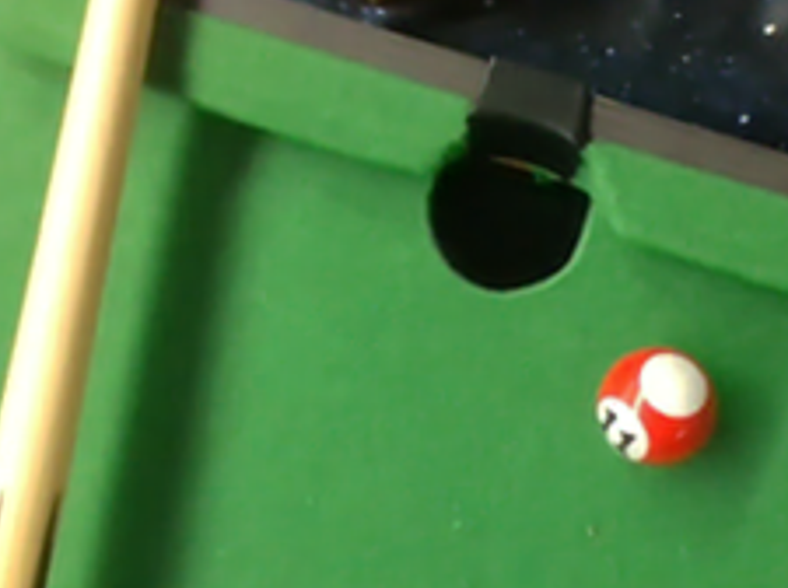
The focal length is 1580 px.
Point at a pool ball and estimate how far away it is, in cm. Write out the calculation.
Pixel: (656, 393)
Endpoints: (600, 406), (716, 406)
Size in pixels = 716 - 600 = 116 px
True size: about 2.4 cm
Distance = focal length * true size / size in pixels = 1580 * 2.4 / 116 = 32.7 cm
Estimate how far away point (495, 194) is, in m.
0.356
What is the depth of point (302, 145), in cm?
34.6
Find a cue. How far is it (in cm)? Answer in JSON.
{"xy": [36, 435], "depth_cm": 31.4}
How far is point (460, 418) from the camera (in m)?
0.344
